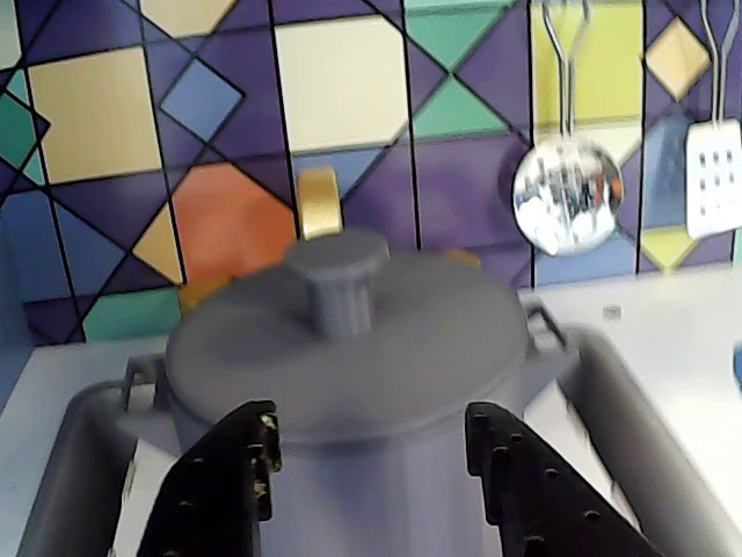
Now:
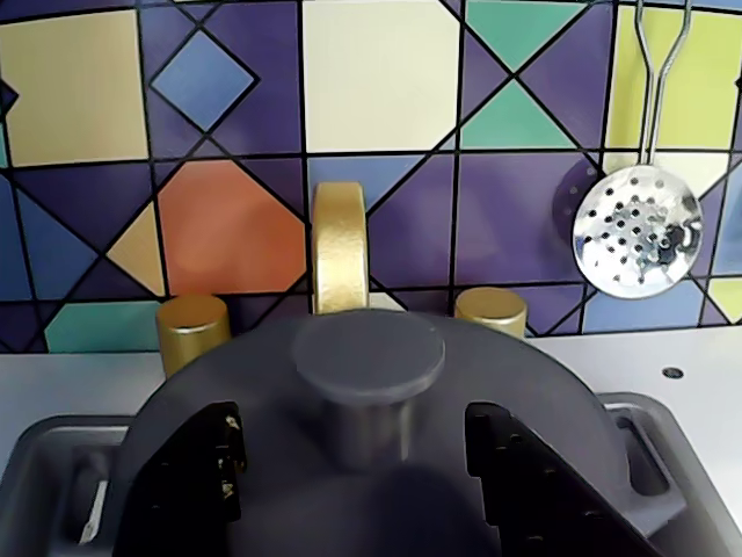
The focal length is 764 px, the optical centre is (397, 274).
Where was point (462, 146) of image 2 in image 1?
[415, 136]
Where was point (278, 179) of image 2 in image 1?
[269, 176]
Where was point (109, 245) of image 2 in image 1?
[134, 243]
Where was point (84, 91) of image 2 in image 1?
[105, 117]
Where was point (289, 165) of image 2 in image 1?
[276, 164]
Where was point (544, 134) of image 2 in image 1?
[481, 120]
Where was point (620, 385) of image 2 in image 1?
[569, 323]
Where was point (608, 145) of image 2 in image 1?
[535, 124]
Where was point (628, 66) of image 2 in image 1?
[544, 56]
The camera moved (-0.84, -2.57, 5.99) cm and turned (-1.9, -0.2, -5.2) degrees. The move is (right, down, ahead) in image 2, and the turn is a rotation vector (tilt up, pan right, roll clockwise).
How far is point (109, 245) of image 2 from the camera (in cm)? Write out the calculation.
Same point in image 1: (134, 243)
Lens distortion: small
With the camera's turn undone = (134, 243) rotated by (1.9, 0.2, 5.2) degrees = (141, 194)
Parallax in y = 194 - 245 = -51 px
Pixels from centre = 194 - 274 = -80 px
Depth = (focal length * move down - pixels from centre * move ahead) / parallax = (764 * (-2.57) - (-80) * 5.99) / (-51) = (-1963.48 - (-479.2)) / (-51) = -1484.28 / (-51) = 29.1 cm
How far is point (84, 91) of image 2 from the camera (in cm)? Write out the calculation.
Same point in image 1: (105, 117)
Lens distortion: too large to triangulate
Estimated depth ≈ 25.5 cm
